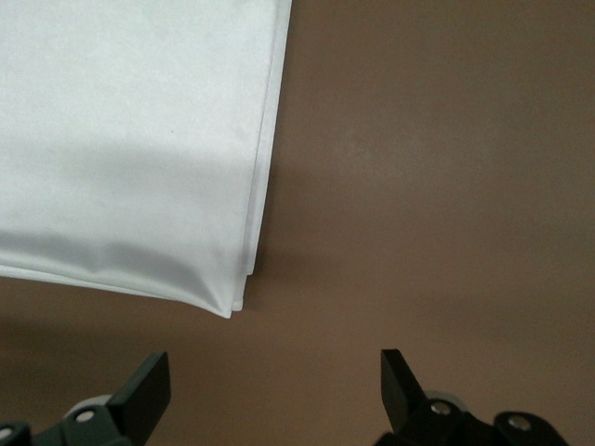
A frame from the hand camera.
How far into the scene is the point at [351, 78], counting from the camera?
Depth: 314 mm.

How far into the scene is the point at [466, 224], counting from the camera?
Depth: 334 mm.

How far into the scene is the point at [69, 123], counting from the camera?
Depth: 318 mm.

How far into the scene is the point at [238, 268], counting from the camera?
Depth: 331 mm.

